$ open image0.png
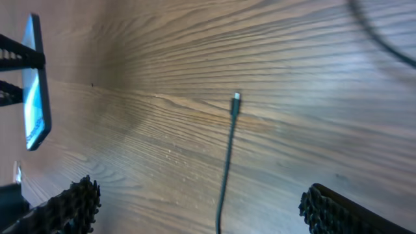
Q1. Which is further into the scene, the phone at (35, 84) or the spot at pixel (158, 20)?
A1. The spot at pixel (158, 20)

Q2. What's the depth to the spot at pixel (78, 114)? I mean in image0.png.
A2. 47.9 cm

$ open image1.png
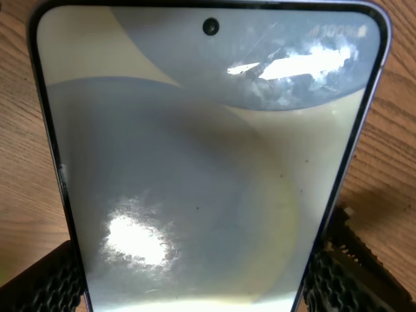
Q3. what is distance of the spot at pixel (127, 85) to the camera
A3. 6.1 cm

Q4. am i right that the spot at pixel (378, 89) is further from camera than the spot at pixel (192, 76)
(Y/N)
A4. Y

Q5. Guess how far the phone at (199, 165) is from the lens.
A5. 7.3 cm

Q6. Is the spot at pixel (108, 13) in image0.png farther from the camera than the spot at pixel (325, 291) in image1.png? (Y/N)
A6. Y

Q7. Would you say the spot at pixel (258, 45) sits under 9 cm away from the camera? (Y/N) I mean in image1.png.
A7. Y

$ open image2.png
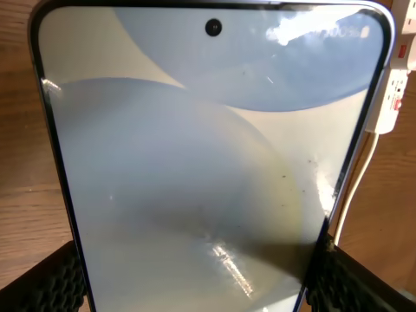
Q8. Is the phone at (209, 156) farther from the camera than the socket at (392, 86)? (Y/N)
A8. N

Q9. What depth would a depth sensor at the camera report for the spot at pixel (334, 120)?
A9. 6.7 cm

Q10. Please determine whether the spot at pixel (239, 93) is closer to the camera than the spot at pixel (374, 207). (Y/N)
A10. Y

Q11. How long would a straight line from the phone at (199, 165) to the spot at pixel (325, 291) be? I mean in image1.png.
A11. 4.8 cm

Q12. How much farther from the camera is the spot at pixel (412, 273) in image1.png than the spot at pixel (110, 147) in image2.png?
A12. 32.1 cm

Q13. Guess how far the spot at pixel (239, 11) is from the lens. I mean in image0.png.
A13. 24.8 cm

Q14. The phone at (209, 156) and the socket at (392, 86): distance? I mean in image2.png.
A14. 50.5 cm

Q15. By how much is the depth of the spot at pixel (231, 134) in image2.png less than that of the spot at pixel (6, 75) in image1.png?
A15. 11.1 cm

